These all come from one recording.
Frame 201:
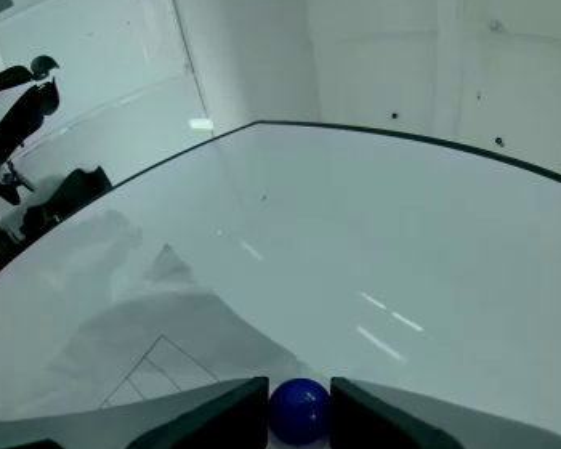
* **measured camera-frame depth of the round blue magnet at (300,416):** 8.6 cm
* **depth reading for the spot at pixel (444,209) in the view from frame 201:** 19.1 cm
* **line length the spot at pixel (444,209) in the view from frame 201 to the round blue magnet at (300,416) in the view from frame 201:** 20.1 cm
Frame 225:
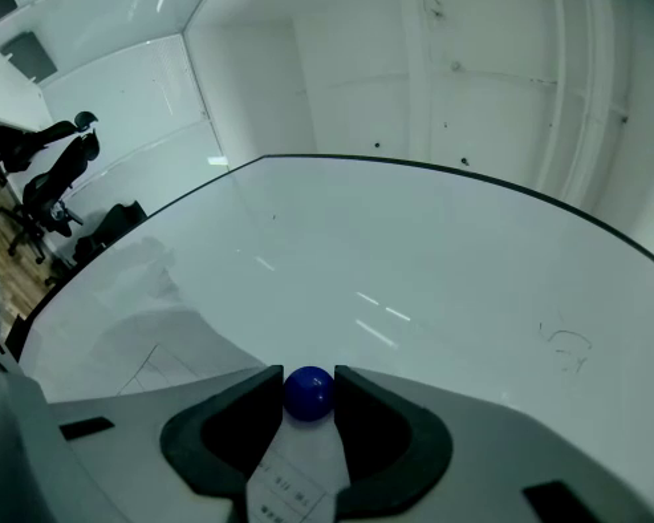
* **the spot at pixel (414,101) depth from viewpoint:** 168.2 cm
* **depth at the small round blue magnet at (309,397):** 9.4 cm
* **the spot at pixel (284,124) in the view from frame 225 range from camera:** 260.6 cm
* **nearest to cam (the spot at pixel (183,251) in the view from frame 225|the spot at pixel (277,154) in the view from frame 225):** the spot at pixel (183,251) in the view from frame 225
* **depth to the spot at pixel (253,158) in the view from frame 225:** 255.3 cm
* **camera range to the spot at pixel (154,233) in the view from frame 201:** 26.9 cm
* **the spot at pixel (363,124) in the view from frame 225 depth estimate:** 224.4 cm
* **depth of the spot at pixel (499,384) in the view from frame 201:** 7.2 cm
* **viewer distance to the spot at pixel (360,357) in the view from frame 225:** 11.0 cm
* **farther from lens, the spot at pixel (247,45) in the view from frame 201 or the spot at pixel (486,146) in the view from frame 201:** the spot at pixel (247,45) in the view from frame 201
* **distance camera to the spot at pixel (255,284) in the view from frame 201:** 16.5 cm
